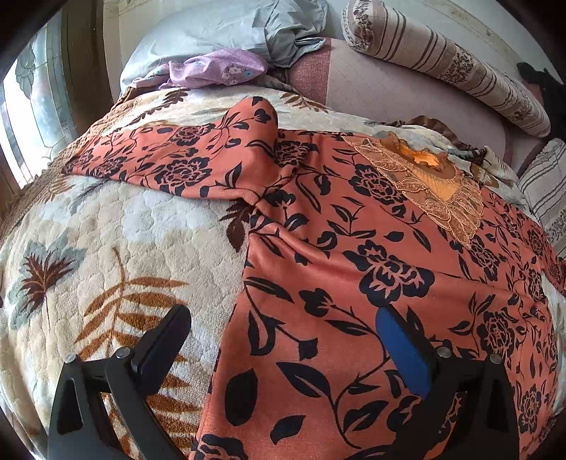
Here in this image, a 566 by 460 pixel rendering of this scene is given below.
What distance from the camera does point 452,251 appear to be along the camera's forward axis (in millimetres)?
187

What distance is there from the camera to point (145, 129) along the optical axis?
0.944ft

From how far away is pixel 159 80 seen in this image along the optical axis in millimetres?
385

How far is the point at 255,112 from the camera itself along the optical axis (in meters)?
0.228

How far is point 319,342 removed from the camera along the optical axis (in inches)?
4.75

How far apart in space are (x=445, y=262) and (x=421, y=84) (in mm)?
507

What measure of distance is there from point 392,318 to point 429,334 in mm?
77

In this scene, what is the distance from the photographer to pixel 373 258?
155mm

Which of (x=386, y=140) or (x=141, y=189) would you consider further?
(x=386, y=140)

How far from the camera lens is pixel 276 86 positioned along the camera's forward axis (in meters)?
0.422

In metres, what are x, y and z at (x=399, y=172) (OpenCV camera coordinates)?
(0.166, -0.100, 0.262)

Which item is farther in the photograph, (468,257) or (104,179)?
(104,179)

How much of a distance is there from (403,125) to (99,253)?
0.643 metres

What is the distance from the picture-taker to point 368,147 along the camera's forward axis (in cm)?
29.2

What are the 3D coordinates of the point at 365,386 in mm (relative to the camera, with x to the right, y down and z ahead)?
(51, 88, 105)

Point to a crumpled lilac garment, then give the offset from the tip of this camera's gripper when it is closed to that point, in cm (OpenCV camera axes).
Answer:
(215, 67), offset (-14.4, -41.5, 20.7)

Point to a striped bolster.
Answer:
(445, 67)

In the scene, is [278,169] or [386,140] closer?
[278,169]

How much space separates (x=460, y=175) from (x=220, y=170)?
42.3 centimetres

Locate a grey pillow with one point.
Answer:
(212, 32)
